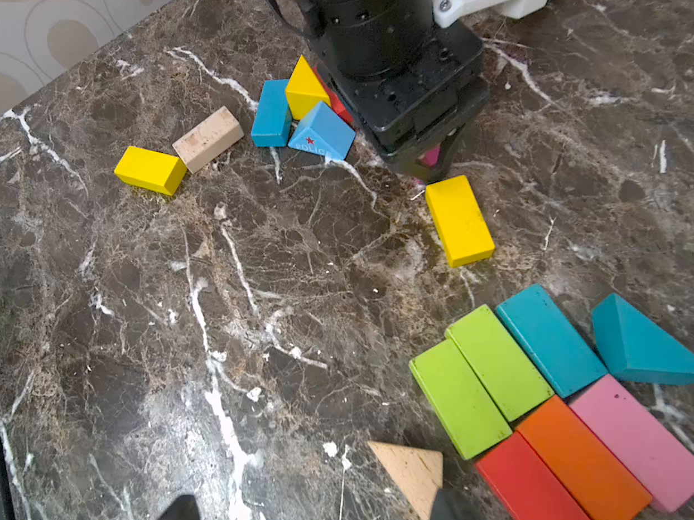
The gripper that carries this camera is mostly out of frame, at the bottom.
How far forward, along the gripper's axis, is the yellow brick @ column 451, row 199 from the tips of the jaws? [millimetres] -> 207 millimetres.
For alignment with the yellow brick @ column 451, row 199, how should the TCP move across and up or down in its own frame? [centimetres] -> Right by 9.3 centimetres, up by 2.7 centimetres.
